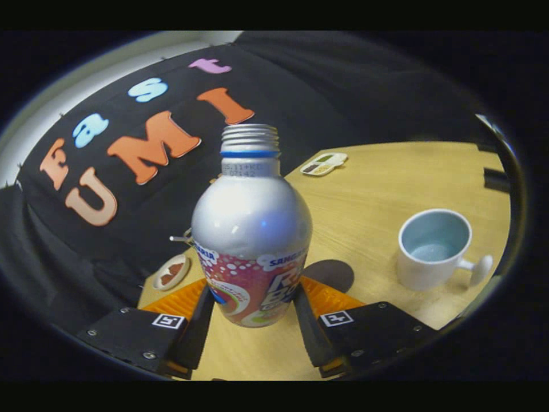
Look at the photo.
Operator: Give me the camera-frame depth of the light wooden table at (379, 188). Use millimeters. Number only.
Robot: 340
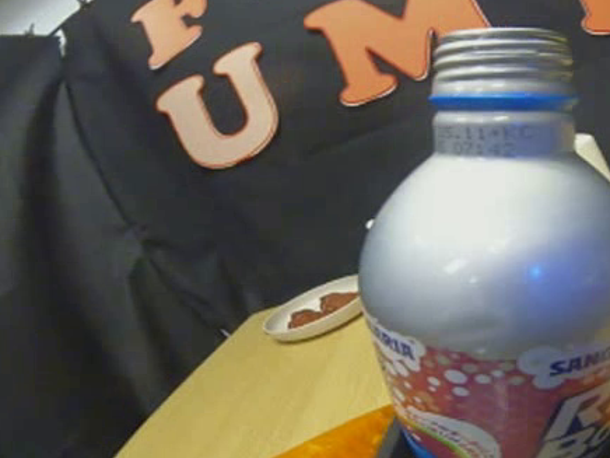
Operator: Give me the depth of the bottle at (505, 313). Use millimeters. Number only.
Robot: 71
